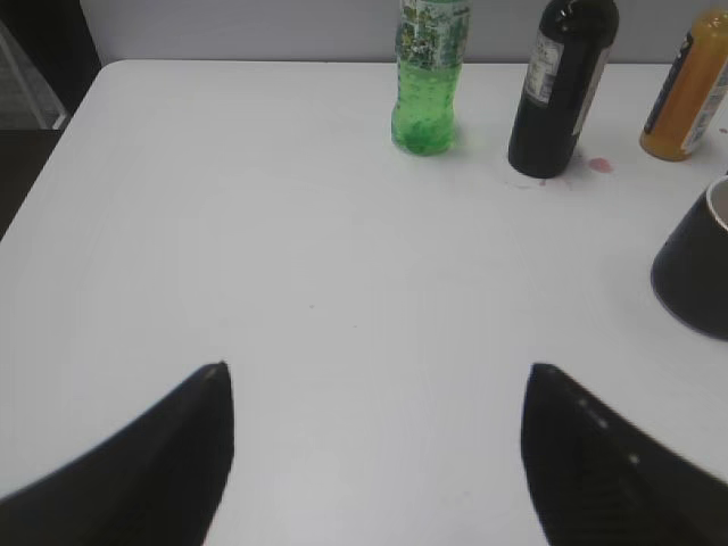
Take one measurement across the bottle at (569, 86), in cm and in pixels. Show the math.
True size ~ 5.9 cm
Edge pixels: (527, 73), (594, 95)
Apparent size = sqrt((594 - 527)**2 + (95 - 73)**2) = 71 px
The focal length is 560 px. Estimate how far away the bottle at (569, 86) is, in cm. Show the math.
Distance = focal length * true size / apparent size = 560 * 5.9 / 71 = 46.5 cm
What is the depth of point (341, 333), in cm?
40.7
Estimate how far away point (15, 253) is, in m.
0.458
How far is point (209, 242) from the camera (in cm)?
46.9
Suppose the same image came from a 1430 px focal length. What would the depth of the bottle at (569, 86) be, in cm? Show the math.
Distance = focal length * true size / apparent size = 1430 * 5.9 / 71 = 118.8 cm
